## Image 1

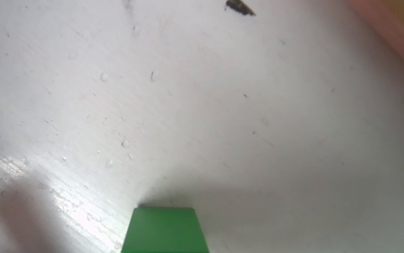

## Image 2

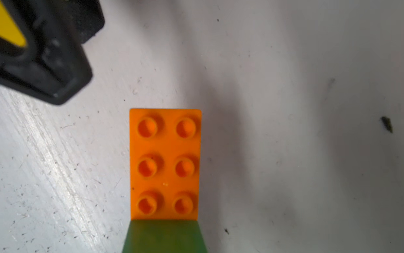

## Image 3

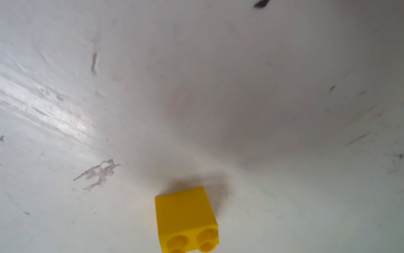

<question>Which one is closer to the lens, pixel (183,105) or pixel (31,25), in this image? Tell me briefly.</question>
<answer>Pixel (31,25), I think.</answer>
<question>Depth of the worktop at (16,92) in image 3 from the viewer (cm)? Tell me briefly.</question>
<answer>Estimated at 8.7 cm.</answer>
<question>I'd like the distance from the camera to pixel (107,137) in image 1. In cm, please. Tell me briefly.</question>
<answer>10.2 cm from the camera.</answer>
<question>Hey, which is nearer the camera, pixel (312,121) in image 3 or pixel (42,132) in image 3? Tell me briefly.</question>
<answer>The closer one is pixel (42,132) in image 3.</answer>
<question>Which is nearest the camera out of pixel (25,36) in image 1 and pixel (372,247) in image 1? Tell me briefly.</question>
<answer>Pixel (25,36) in image 1 is in front.</answer>
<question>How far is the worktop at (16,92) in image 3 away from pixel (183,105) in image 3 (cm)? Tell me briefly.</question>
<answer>I get 7.8 cm.</answer>
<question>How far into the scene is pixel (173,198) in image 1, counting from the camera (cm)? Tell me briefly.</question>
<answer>I'd say 11.1 cm.</answer>
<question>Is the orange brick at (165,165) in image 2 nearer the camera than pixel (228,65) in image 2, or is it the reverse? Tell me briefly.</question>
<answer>the orange brick at (165,165) in image 2</answer>
